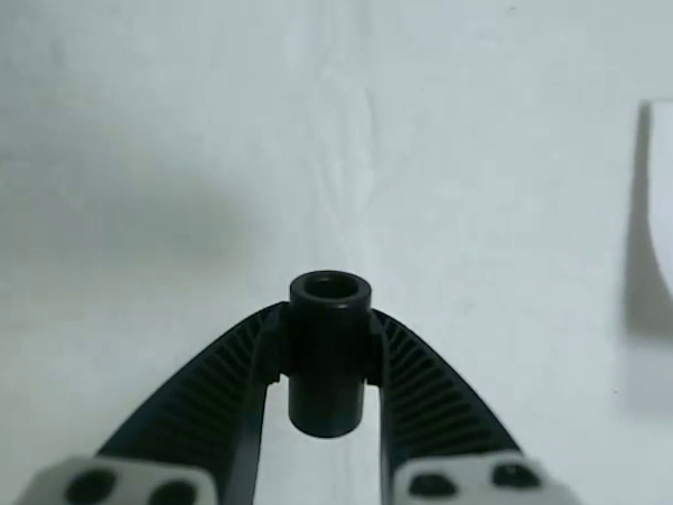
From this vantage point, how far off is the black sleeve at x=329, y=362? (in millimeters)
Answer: 126 millimeters
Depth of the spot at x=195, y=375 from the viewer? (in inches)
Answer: 4.1 inches
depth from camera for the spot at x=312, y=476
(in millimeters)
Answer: 191 millimeters
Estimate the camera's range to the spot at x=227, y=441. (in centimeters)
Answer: 8.6 centimeters
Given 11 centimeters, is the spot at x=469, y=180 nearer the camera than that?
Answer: no
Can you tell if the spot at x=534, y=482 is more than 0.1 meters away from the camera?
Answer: no
